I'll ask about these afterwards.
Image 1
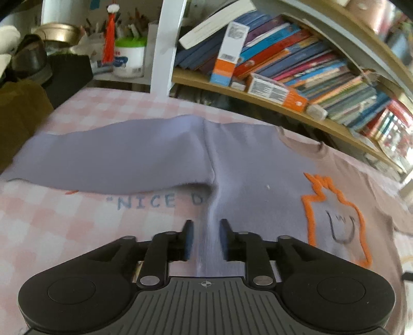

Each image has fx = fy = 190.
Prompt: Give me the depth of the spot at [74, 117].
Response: Roughly 26.6 cm.

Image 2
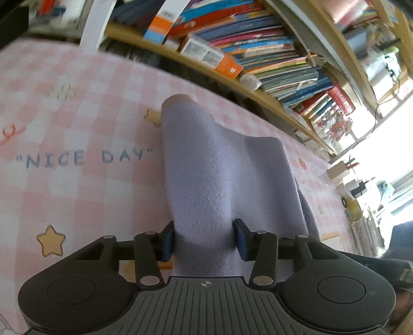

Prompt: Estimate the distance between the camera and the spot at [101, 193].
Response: Roughly 15.7 cm.

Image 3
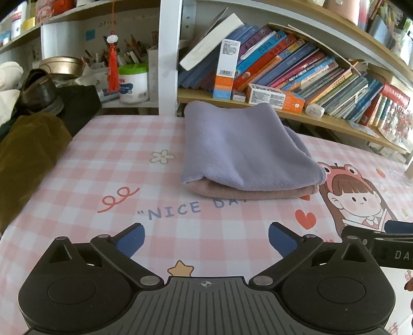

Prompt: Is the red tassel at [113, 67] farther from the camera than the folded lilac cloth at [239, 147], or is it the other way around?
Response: The red tassel.

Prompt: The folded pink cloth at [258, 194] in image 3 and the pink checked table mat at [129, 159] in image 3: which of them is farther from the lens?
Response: The pink checked table mat.

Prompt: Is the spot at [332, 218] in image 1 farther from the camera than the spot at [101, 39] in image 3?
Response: No.

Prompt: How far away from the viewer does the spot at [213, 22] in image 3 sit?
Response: Roughly 30.6 cm.

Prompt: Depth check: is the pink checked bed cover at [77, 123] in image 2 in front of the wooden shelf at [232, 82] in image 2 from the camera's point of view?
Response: Yes.

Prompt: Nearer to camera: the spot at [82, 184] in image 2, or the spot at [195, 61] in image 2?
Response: The spot at [82, 184] in image 2.

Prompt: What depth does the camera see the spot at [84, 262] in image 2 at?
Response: Roughly 6.3 cm.

